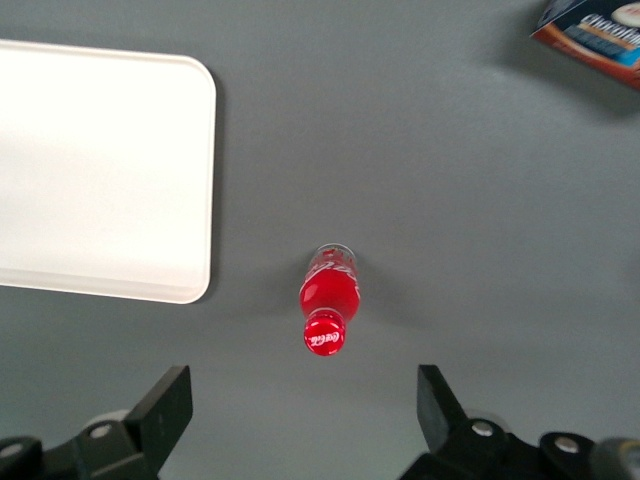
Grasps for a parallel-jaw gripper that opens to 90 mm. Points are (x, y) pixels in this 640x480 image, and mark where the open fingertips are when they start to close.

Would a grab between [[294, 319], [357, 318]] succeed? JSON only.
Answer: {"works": true}

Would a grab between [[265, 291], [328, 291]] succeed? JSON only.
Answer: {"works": false, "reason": "slips"}

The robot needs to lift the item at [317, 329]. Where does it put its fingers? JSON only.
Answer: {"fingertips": [[291, 317], [358, 322]]}

